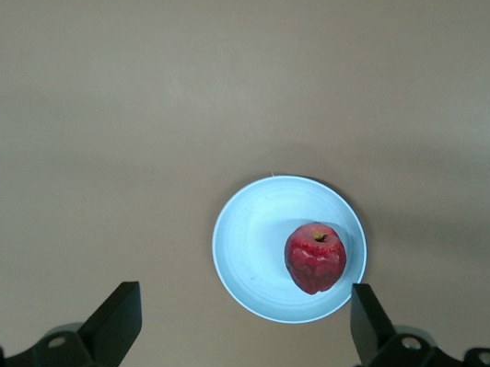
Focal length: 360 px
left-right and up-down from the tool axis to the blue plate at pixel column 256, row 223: left by 1 centimeter and down by 4 centimeters
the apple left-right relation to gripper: right
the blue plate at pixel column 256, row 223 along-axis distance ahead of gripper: 31 centimeters
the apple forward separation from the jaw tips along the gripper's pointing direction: 24 centimeters
